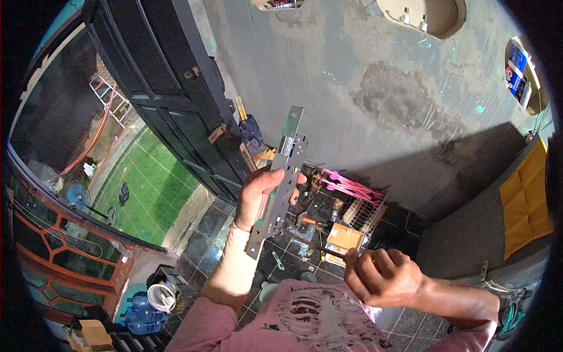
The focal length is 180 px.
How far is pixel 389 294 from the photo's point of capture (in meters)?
0.160

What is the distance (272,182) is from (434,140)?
43.06 inches

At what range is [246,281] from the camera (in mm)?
314

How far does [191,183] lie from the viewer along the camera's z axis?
191.5 cm

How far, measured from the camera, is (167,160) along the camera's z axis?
2181 mm

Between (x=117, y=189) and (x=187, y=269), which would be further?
(x=117, y=189)

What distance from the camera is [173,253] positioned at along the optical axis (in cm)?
147.6

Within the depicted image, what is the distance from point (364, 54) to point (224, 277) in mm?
999

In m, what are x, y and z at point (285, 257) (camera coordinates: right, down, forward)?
(0.022, 0.661, 1.409)

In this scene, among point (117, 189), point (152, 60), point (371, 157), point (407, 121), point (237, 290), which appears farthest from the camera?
point (117, 189)

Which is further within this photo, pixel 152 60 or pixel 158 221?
pixel 158 221

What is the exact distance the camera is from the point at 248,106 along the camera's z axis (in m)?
1.525

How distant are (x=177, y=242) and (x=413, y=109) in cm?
225.4

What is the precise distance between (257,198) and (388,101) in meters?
0.943

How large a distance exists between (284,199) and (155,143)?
10.651 ft

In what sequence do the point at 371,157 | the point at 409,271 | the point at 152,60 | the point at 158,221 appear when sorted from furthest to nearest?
the point at 158,221, the point at 371,157, the point at 152,60, the point at 409,271

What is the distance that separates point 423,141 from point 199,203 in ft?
6.564

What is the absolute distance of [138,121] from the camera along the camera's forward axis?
269.5 cm

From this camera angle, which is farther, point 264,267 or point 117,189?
point 117,189

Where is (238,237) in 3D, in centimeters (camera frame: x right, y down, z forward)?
(-7.2, 9.5, 27.3)

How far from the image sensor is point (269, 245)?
1439 millimetres

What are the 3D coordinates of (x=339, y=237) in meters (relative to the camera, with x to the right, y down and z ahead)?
(0.464, 0.485, 1.380)

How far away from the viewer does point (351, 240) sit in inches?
53.73
